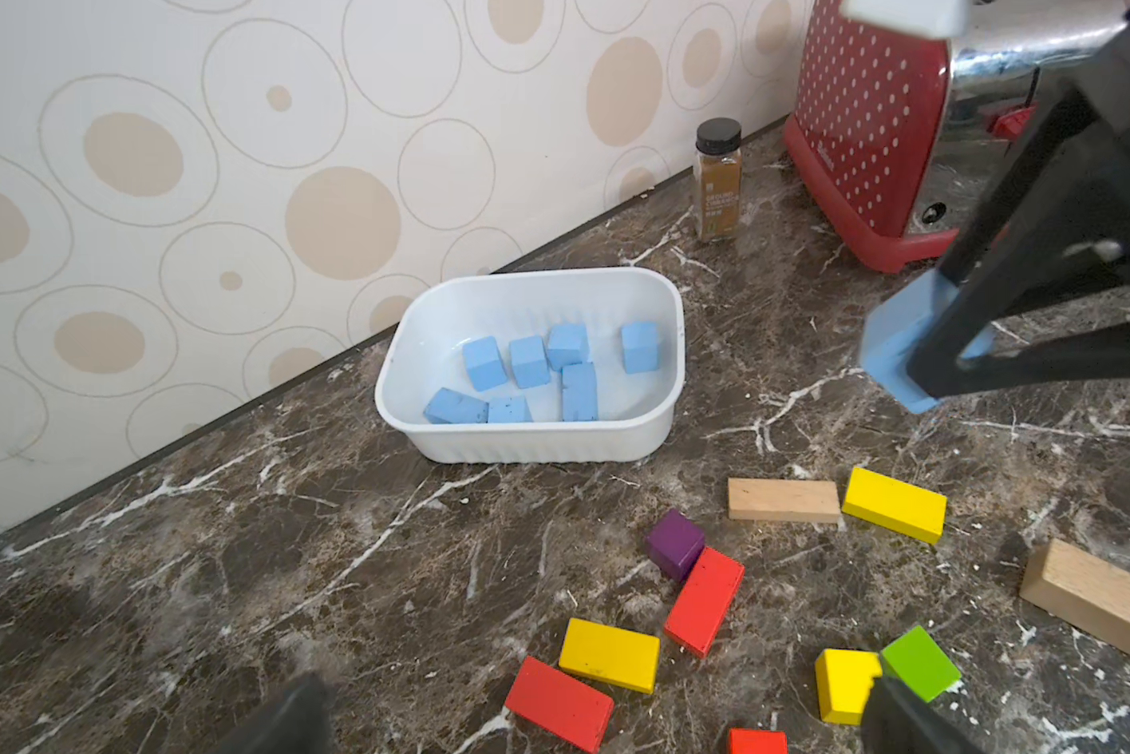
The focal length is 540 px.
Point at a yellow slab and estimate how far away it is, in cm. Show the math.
Pixel: (614, 655)
Edge pixels: (563, 644), (656, 666)
Apparent size = √((656 − 563)² + (666 − 644)²) = 96 px
Actual size ≈ 6.0 cm
Depth = focal length × actual size / apparent size = 540 × 6.0 / 96 = 33.8 cm
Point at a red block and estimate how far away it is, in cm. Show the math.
Pixel: (551, 698)
Edge pixels: (515, 680), (605, 728)
Apparent size = √((605 − 515)² + (728 − 680)²) = 102 px
Actual size ≈ 6.0 cm
Depth = focal length × actual size / apparent size = 540 × 6.0 / 102 = 31.8 cm
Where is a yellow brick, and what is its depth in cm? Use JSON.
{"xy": [886, 502], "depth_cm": 36.9}
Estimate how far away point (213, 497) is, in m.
0.467
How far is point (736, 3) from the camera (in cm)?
62.1
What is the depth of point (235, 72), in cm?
41.3
